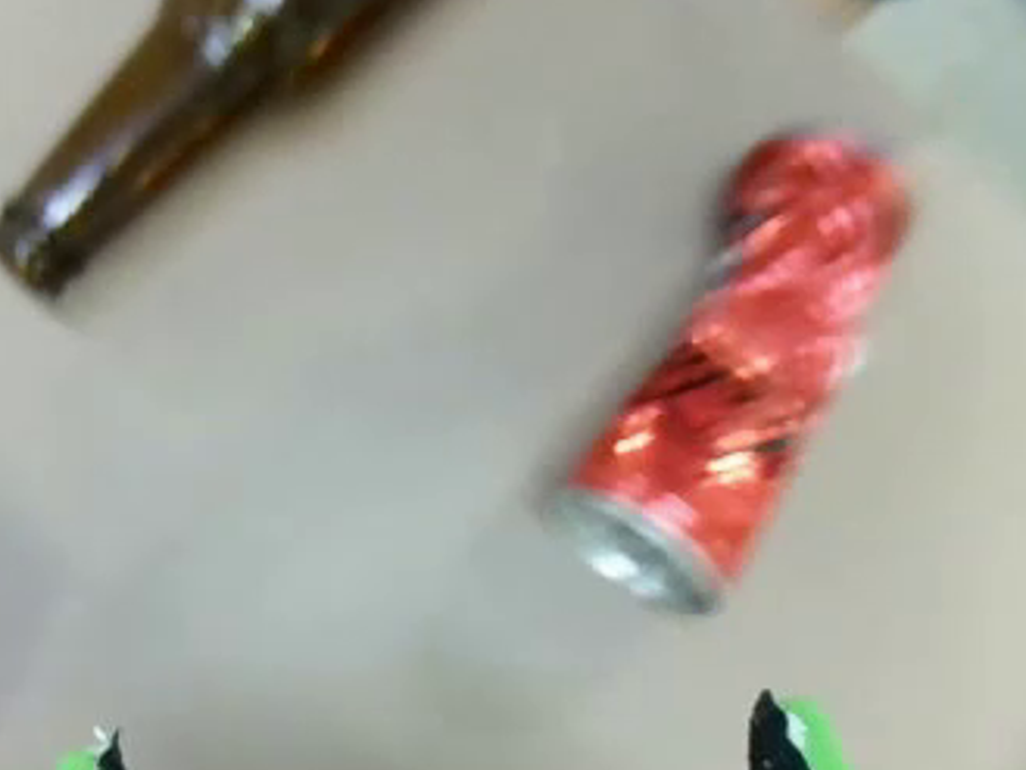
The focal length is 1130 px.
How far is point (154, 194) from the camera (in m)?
0.27
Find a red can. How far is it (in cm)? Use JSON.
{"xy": [731, 369], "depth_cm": 26.9}
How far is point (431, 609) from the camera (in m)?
0.29
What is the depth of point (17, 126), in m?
0.28
